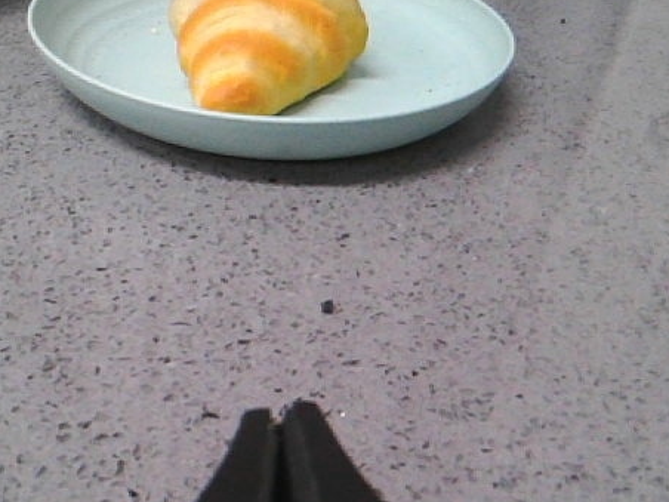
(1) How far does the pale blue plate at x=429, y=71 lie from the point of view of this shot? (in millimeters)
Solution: 333mm
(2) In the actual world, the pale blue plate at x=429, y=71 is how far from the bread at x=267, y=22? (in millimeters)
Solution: 89mm
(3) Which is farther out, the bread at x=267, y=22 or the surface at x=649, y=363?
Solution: the bread at x=267, y=22
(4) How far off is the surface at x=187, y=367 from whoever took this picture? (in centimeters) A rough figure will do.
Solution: 18cm
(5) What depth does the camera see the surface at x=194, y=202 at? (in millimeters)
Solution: 238mm
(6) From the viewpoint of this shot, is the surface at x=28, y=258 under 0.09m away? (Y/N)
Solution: N
